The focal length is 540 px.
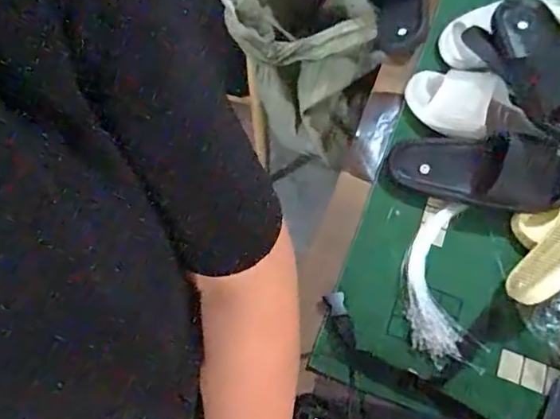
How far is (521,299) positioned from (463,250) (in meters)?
0.13

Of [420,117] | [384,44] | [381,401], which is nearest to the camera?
[381,401]

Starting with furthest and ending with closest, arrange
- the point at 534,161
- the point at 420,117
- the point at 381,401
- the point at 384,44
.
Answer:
the point at 384,44
the point at 420,117
the point at 534,161
the point at 381,401

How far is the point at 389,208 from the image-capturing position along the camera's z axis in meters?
0.84

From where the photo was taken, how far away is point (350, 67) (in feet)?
3.54

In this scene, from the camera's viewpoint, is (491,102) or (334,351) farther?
(491,102)

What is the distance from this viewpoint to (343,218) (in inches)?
34.33

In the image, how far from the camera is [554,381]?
0.73 metres

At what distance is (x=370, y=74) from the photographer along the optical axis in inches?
42.14

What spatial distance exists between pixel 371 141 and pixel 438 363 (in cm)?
35.6

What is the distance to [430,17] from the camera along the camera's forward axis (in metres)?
0.99

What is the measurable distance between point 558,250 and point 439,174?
0.19 m

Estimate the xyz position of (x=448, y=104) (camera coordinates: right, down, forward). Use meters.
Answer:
(0.267, -0.168, 0.867)

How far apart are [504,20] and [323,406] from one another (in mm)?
635

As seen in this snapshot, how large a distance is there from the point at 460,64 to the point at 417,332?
46.4cm

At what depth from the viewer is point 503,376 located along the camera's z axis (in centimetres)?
72.6

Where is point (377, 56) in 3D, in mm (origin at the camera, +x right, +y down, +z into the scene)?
(190, -298, 1047)

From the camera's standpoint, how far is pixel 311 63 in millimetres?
1102

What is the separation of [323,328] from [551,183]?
0.39 m

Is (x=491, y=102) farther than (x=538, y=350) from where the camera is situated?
Yes

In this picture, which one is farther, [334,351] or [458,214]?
[458,214]

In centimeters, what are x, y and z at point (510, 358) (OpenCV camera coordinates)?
(30.7, 20.0, 73.9)

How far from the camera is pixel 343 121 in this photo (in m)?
1.10
